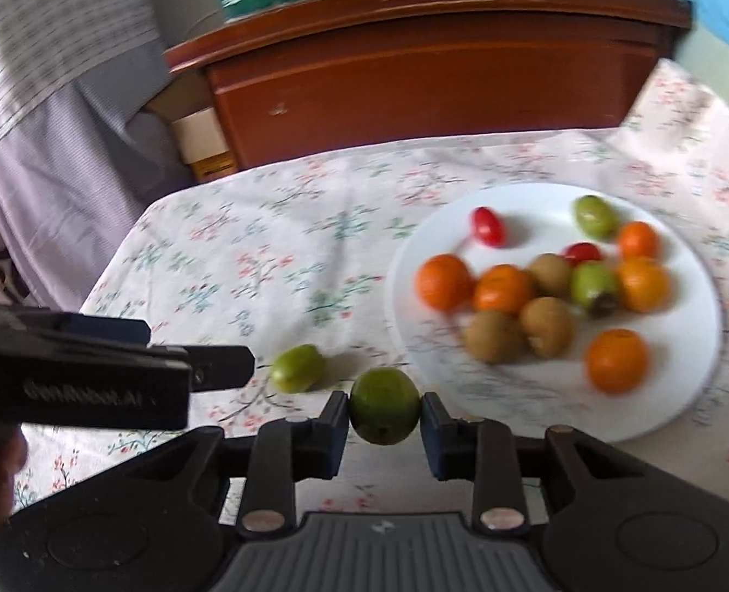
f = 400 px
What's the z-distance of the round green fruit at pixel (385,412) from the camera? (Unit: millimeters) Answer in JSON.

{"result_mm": 129}

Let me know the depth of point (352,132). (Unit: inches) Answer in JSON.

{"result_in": 14.7}

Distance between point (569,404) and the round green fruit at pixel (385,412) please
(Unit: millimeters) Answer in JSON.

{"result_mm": 98}

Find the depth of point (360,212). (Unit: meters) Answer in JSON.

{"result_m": 0.329}

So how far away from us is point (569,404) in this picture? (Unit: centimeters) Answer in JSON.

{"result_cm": 16.8}

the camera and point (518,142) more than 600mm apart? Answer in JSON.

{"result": false}

